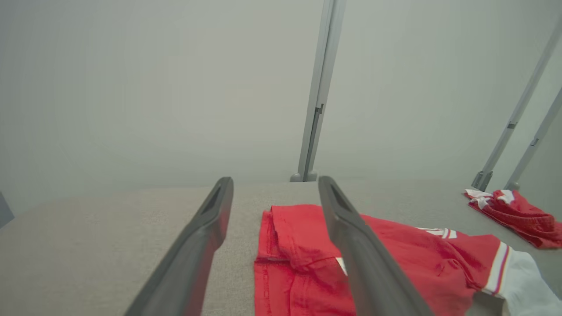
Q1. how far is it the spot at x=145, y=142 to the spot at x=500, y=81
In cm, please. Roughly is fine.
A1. 137 centimetres

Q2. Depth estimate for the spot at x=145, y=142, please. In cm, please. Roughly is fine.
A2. 64 centimetres

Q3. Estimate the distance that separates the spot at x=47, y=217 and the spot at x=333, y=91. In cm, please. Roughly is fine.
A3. 76 centimetres

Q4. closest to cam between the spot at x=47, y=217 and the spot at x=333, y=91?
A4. the spot at x=47, y=217

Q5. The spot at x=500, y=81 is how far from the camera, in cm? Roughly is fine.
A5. 85 centimetres

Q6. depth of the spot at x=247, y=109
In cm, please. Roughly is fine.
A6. 67 centimetres

